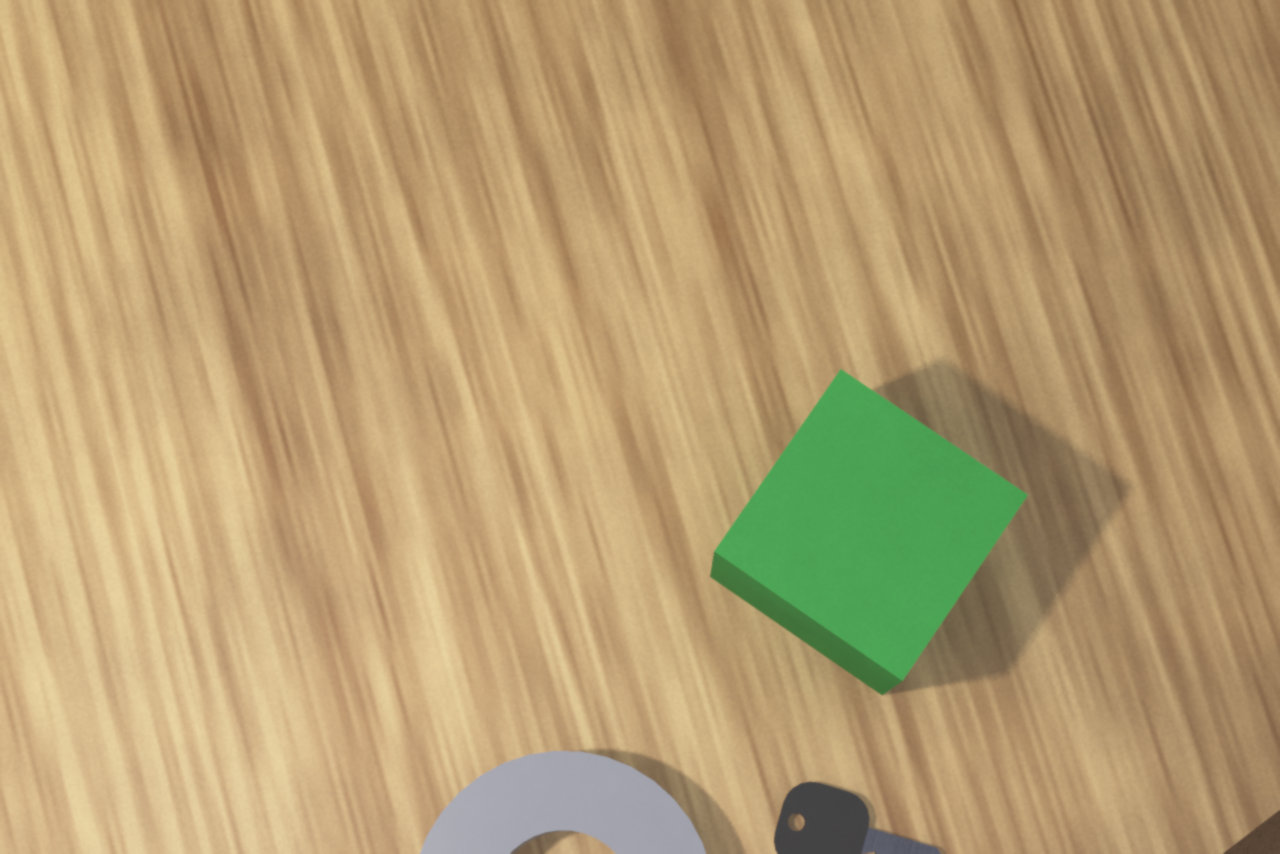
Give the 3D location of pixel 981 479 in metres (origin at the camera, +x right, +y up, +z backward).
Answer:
(0.072, -0.011, -0.503)

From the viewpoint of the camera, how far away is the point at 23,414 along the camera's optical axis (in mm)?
556

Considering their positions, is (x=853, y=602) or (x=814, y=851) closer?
(x=853, y=602)

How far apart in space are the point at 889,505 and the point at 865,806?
7.6 centimetres

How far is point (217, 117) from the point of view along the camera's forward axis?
1.866ft

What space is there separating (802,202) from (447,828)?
169 millimetres

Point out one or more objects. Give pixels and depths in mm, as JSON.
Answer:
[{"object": "block", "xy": [865, 533], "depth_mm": 501}]

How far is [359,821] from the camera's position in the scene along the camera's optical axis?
539 millimetres

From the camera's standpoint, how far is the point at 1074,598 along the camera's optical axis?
1.792 feet

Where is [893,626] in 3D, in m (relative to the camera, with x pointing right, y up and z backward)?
(0.053, -0.042, -0.498)

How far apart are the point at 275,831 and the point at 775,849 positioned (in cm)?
11.4

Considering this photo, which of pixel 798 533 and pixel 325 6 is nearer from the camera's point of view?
pixel 798 533

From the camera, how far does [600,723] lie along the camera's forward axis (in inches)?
21.35

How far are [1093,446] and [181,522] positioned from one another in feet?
0.699

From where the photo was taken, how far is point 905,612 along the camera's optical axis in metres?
0.498

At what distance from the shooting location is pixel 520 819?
1.706 ft

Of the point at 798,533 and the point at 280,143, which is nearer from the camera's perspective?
the point at 798,533

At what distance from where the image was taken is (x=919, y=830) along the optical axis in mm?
537
